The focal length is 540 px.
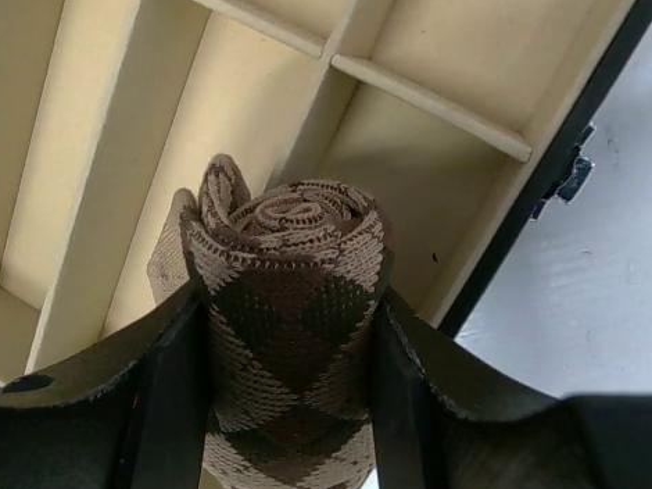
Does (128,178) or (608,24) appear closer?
(608,24)

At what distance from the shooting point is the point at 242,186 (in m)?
0.144

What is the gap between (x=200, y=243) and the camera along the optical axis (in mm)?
114

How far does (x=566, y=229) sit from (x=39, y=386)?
0.165m

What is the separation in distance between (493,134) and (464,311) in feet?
0.162

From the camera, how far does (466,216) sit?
0.609ft

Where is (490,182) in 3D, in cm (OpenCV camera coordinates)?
(5.5, -2.1, 18.0)

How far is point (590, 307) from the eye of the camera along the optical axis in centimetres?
18.9

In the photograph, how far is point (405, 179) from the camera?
187 millimetres

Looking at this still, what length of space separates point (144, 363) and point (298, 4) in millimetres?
137

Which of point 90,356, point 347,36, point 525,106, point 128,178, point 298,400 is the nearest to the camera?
point 90,356

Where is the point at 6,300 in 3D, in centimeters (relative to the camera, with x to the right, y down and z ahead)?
(-14.7, 2.6, 24.6)

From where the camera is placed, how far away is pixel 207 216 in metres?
0.122

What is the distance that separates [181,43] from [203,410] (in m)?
0.121

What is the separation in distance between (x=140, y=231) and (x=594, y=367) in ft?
0.591

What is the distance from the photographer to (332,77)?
0.484ft

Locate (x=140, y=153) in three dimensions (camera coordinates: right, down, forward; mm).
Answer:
(-67, -33, 193)

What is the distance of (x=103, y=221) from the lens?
192mm

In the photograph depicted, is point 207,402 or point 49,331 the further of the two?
point 49,331

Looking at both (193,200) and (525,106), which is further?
(525,106)

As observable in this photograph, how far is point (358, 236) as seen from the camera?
114mm

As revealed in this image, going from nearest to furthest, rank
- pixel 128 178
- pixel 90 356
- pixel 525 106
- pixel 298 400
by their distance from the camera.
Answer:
pixel 90 356, pixel 298 400, pixel 525 106, pixel 128 178

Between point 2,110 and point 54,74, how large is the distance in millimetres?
25
